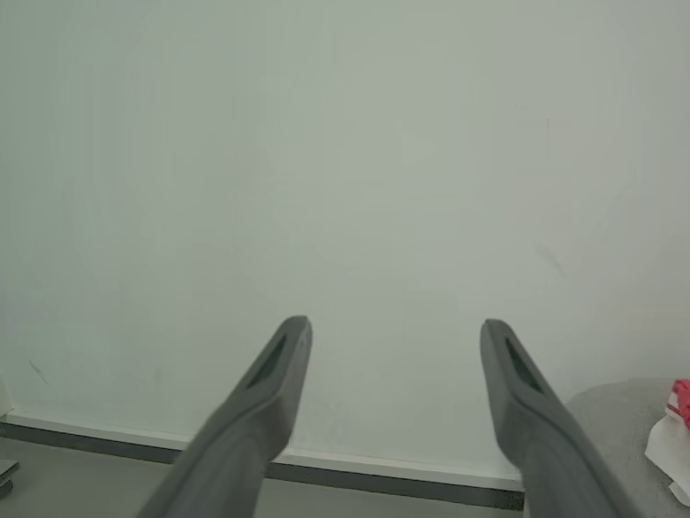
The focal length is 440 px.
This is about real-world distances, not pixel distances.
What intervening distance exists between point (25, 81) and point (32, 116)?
47mm

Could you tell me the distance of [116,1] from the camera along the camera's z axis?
0.605 metres

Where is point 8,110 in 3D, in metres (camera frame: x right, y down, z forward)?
(-0.495, -0.218, 0.702)

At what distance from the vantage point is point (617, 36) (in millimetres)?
444

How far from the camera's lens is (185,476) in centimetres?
6.7

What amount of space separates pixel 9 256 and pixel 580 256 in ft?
2.961

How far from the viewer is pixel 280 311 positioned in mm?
663

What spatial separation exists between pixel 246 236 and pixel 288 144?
0.146 m

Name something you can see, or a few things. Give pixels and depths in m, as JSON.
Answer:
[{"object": "seat", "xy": [613, 410], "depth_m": 0.375}]

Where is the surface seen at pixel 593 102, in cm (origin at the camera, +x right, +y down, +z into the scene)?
(27.6, -17.6, 46.8)

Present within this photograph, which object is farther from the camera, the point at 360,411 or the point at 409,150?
the point at 360,411

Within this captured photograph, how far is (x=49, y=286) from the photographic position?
0.778m

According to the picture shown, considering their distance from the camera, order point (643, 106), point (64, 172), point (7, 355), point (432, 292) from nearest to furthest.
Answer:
point (643, 106), point (432, 292), point (64, 172), point (7, 355)

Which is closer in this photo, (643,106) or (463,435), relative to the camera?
(643,106)

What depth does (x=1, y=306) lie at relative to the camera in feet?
2.710

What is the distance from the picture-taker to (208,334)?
71.4cm

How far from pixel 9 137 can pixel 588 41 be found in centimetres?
81.1

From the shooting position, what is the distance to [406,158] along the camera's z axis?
0.548 meters
